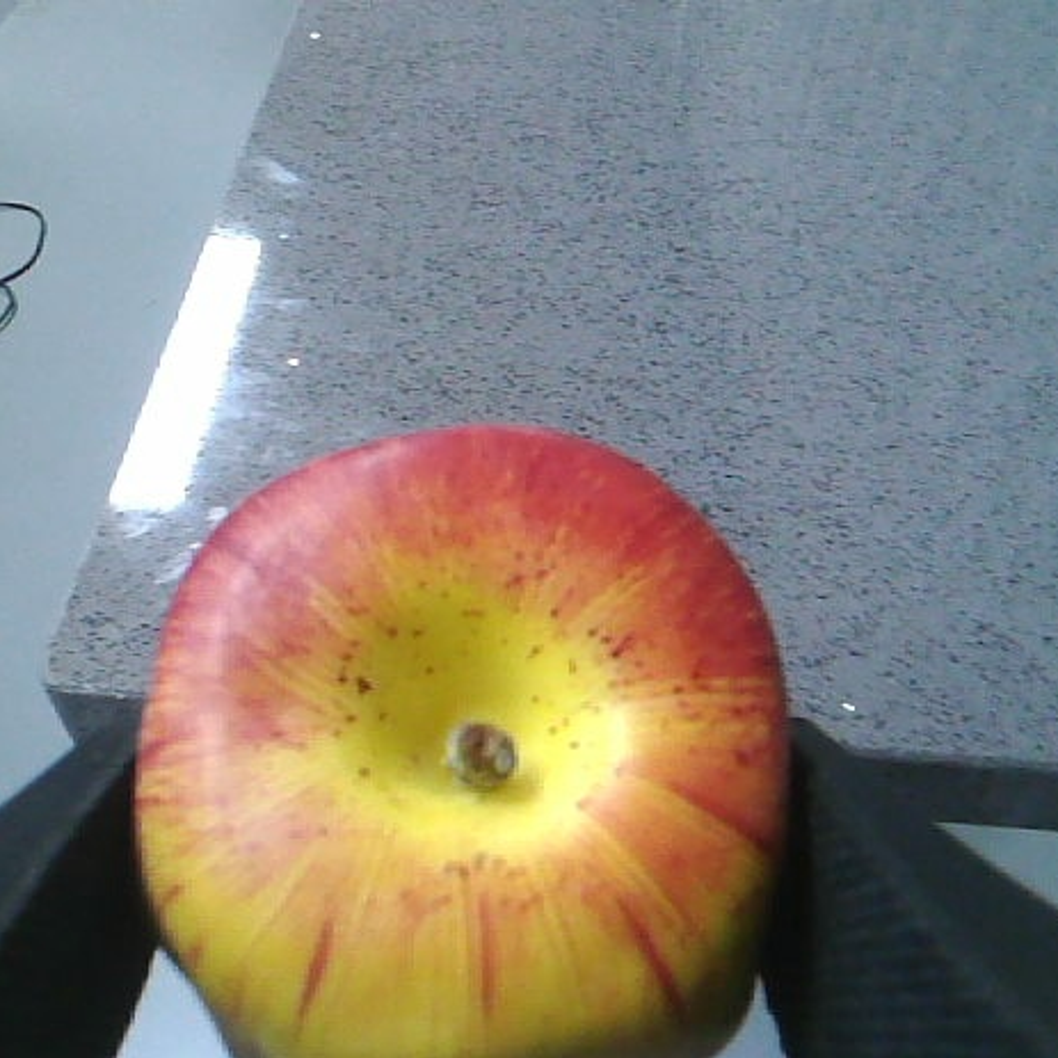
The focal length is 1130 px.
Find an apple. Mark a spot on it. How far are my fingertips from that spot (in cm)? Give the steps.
Where the fingertips would meet: pixel (467, 795), depth ≈ 12.0 cm
Apple: pixel (462, 764), depth ≈ 9.8 cm
Ahead = object depth - fingertip depth = 9.8 - 12.0 = -2.2 cm
Right of the fingertips ≈ 0.0 cm
Down from the fingertips ≈ -0.8 cm
Distance = √(ahead² + right² + down²) = √((-2.2)² + 0.0² + (-0.8)²) = 2.3 cm
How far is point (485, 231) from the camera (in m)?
0.521
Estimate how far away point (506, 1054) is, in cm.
8.6
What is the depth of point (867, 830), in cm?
9.1
